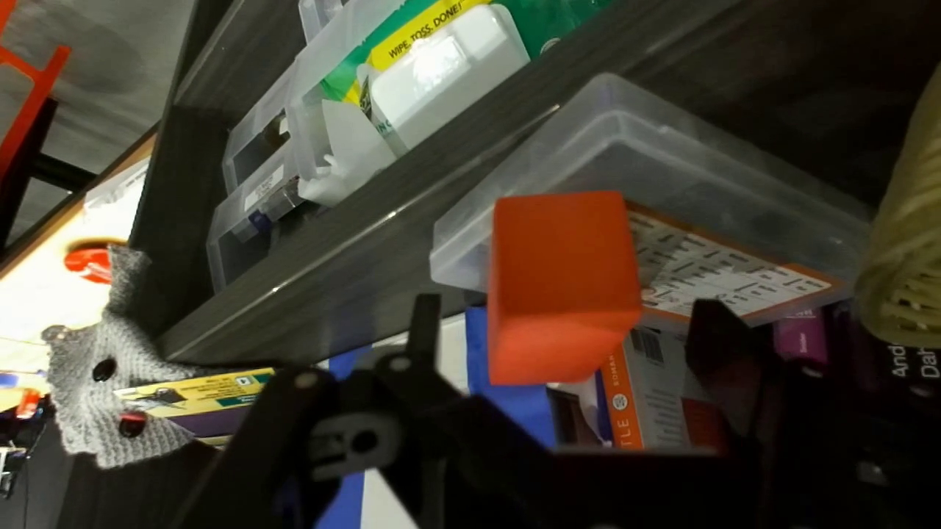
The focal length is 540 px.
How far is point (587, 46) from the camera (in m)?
0.155
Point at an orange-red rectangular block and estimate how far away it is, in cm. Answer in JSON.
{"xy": [563, 302], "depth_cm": 13.7}
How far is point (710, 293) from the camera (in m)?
0.231
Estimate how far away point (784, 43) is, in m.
0.142
